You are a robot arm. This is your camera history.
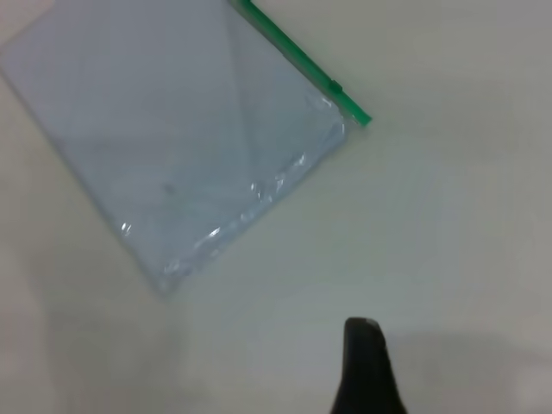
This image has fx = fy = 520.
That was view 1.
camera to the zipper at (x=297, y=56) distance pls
Roughly 17.7 inches

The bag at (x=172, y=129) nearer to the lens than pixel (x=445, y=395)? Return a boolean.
False

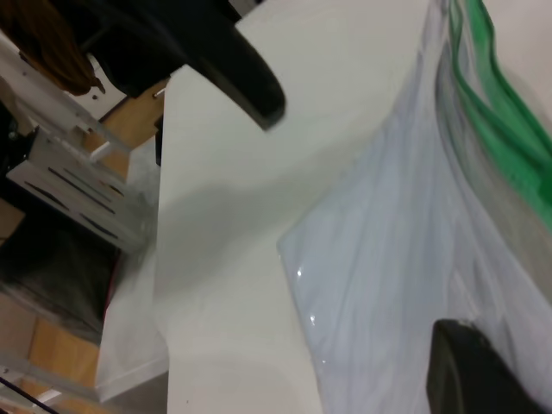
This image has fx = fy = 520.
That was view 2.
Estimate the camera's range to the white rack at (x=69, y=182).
Roughly 40.5 inches

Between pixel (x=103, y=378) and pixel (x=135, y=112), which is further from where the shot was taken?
Pixel (x=135, y=112)

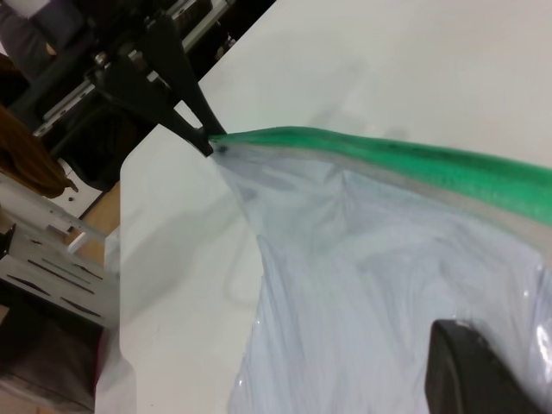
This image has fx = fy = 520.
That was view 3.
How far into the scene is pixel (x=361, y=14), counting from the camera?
Roughly 19.5 inches

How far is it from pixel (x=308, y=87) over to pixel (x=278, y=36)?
Roughly 5.3 inches

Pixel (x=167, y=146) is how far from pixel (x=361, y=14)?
Roughly 12.6 inches

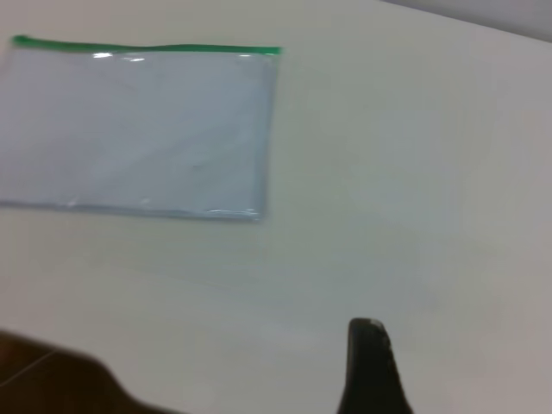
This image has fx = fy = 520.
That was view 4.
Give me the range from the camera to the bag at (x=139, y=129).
Roughly 20.9 inches

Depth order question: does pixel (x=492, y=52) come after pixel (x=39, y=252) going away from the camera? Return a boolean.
True

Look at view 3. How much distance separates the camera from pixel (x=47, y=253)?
Roughly 45.2 inches

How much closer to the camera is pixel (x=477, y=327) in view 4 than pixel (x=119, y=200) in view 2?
27.7 inches

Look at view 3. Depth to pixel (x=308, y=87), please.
Roughly 19.6 inches

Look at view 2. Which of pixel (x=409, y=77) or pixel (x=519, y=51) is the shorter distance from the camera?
Pixel (x=519, y=51)

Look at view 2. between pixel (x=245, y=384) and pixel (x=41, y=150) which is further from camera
Pixel (x=41, y=150)

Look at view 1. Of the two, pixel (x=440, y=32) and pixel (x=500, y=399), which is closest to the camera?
Pixel (x=500, y=399)

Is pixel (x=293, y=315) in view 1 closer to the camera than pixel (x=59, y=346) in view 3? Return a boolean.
True

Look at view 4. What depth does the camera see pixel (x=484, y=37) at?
Roughly 25.1 inches

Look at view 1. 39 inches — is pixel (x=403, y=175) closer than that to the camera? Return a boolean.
True

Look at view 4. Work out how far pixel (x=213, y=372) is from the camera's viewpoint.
Roughly 16.1 inches

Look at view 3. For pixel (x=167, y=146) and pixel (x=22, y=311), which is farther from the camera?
Pixel (x=22, y=311)

